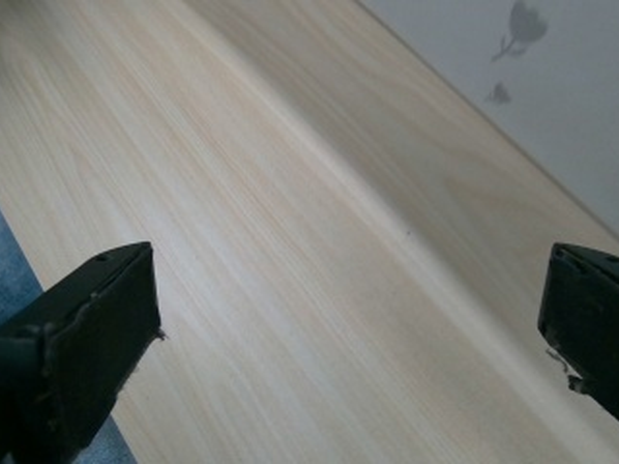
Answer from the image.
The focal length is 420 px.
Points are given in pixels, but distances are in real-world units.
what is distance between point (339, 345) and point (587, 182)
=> 6.0 inches or so.
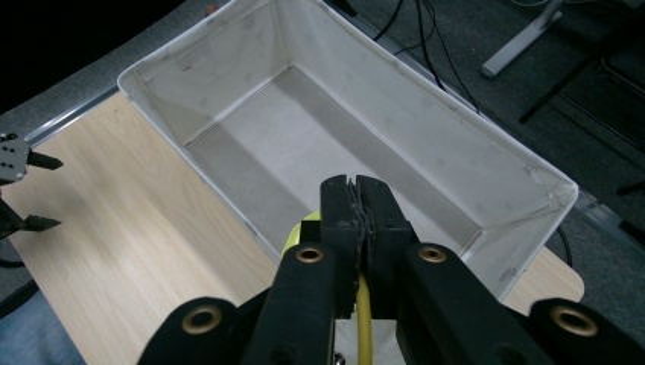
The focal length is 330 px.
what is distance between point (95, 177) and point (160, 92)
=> 8.8 inches or so.
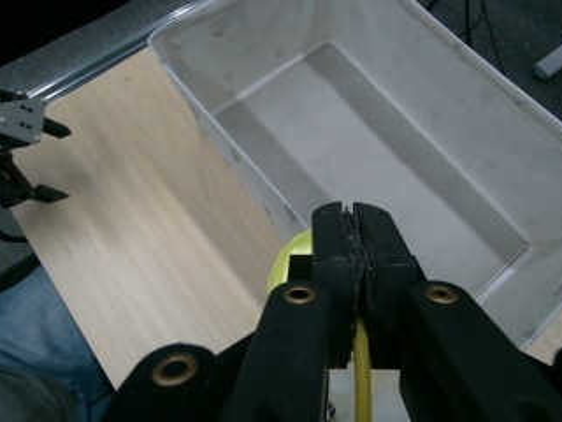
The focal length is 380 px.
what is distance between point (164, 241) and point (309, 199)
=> 8.5 inches or so.
